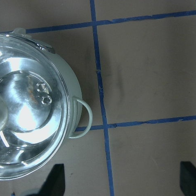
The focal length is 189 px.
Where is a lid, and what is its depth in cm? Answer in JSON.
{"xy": [16, 106], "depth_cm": 40.3}
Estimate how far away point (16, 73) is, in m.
0.391
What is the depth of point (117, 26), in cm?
42.4
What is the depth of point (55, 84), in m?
0.314
